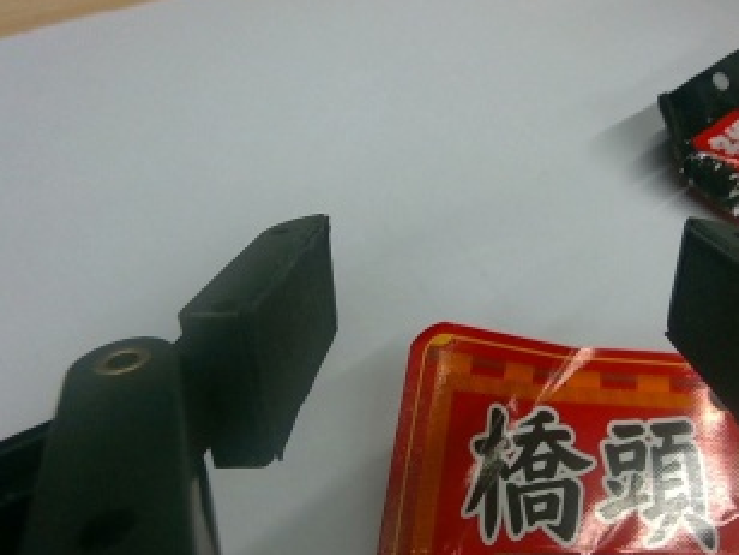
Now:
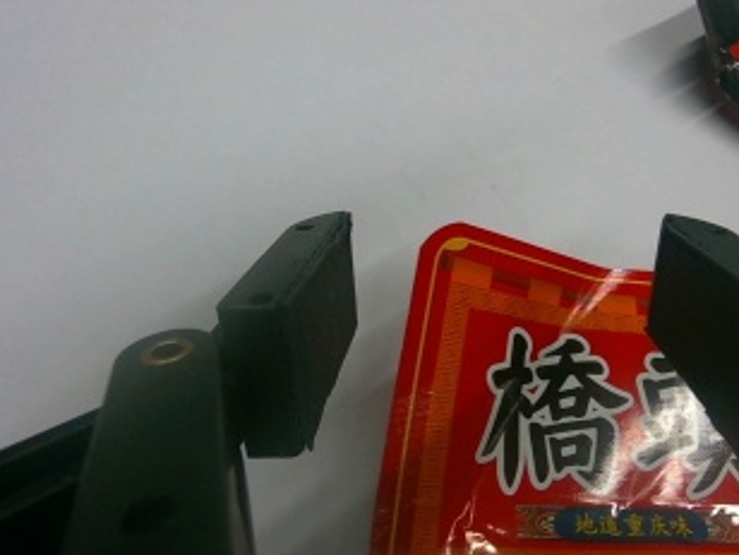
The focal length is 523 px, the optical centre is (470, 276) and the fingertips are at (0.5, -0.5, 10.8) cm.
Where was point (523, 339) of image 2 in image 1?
[500, 412]
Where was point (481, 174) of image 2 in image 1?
[471, 263]
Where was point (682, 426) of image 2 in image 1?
[640, 485]
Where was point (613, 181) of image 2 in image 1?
[589, 265]
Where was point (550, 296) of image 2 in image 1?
[524, 376]
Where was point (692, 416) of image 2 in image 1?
[648, 477]
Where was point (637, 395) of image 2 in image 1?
[599, 458]
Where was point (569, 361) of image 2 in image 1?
[541, 430]
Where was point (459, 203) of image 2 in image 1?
[449, 288]
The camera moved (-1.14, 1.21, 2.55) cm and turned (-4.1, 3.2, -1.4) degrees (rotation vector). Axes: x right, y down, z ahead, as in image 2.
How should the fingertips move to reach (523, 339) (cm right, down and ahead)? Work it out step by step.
In image 1: (500, 412)
Lens distortion: small
Corrected for the turn = (500, 412) rotated by (4.1, -3.2, 1.4) degrees = (468, 373)
Parallax in x = 468 - 523 = -55 px
Pixels from centre = 468 - 470 = -2 px
Depth = (focal length · move right - pixels from centre · move ahead) / parallax = (523 · (-1.14) - (-2) · 2.55) / (-55) = (-596.22 - (-5.1)) / (-55) = -591.12 / (-55) = 10.7 cm
Right of the camera = (x - centre x) · depth / focal length = (523 - 470) · 10.7 / 523 = 1.1 cm
Down from the camera = (y - centre y) · depth / focal length = (339 - 276) · 10.7 / 523 = 1.3 cm
Offset = (right, down, depth) - fingertips = (1.1, 1.3, 10.7) - (0.5, -0.5, 10.8) = (0.6, 1.8, -0.1) cm
Between the fingers? maybe
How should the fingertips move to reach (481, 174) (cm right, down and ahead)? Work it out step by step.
In image 1: (471, 263)
Lens distortion: small
Corrected for the turn = (471, 263) rotated by (4.1, -3.2, 1.4) degrees = (442, 225)
Parallax in y = 225 - 174 = 51 px
Pixels from centre = 225 - 276 = -51 px
Depth = (focal length · move down - pixels from centre · move ahead) / parallax = (523 · 1.21 - (-51) · 2.55) / 51 = (632.83 - (-130.05)) / 51 = 762.88 / 51 = 15.0 cm
Right of the camera = (x - centre x) · depth / focal length = (481 - 470) · 15.0 / 523 = 0.3 cm
Down from the camera = (y - centre y) · depth / focal length = (174 - 276) · 15.0 / 523 = -2.9 cm
Offset = (right, down, depth) - fingertips = (0.3, -2.9, 15.0) - (0.5, -0.5, 10.8) = (-0.2, -2.4, 4.2) cm
Between the fingers? no
